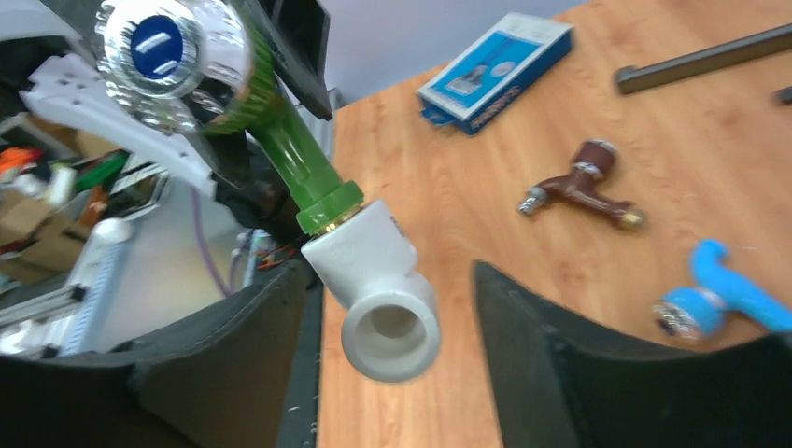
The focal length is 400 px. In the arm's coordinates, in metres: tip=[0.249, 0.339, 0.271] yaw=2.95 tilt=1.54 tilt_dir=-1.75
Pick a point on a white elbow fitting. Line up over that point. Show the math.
White elbow fitting: pixel (378, 290)
Spot straight below the gripper: (375, 270)
Error right in the picture ≈ 0.004 m
Error up in the picture ≈ -0.012 m
Picture right, in the arm's axes = (cos(yaw), sin(yaw)) = (cos(2.95), sin(2.95)) = (-0.982, 0.190)
Picture up, in the arm's axes = (-sin(yaw), cos(yaw)) = (-0.190, -0.982)
Move = error right × picture right + error up × picture up = 0.004 × (-0.982, 0.190) + (-0.012) × (-0.190, -0.982) = (-0.002, 0.013) m
Target = tip + move = (0.249, 0.339) + (-0.002, 0.013) = (0.247, 0.352) m
Distance to move = √((-0.002)² + 0.013²) = 0.013 m
Already lined up (within 0.02 m)? 0.013 < 0.02, so yes
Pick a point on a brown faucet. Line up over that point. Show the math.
Brown faucet: pixel (579, 187)
Spot straight below the gripper: (375, 270)
Error right in the picture ≈ 0.115 m
Error up in the picture ≈ 0.193 m
Picture right, in the arm's axes = (cos(yaw), sin(yaw)) = (cos(2.95), sin(2.95)) = (-0.982, 0.190)
Picture up, in the arm's axes = (-sin(yaw), cos(yaw)) = (-0.190, -0.982)
Move = error right × picture right + error up × picture up = 0.115 × (-0.982, 0.190) + 0.193 × (-0.190, -0.982) = (-0.150, -0.168) m
Target = tip + move = (0.249, 0.339) + (-0.150, -0.168) = (0.099, 0.171) m
Distance to move = √((-0.150)² + (-0.168)²) = 0.225 m
Already lined up (within 0.02 m)? 0.225 ≥ 0.02, so no
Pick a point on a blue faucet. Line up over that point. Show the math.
Blue faucet: pixel (719, 290)
Spot straight below the gripper: (375, 270)
Error right in the picture ≈ 0.179 m
Error up in the picture ≈ 0.064 m (measured parallel to the ground, though from here the point appears below the landing spot)
Picture right, in the arm's axes = (cos(yaw), sin(yaw)) = (cos(2.95), sin(2.95)) = (-0.982, 0.190)
Picture up, in the arm's axes = (-sin(yaw), cos(yaw)) = (-0.190, -0.982)
Move = error right × picture right + error up × picture up = 0.179 × (-0.982, 0.190) + 0.064 × (-0.190, -0.982) = (-0.188, -0.029) m
Target = tip + move = (0.249, 0.339) + (-0.188, -0.029) = (0.061, 0.310) m
Distance to move = √((-0.188)² + (-0.029)²) = 0.190 m
Already lined up (within 0.02 m)? 0.190 ≥ 0.02, so no
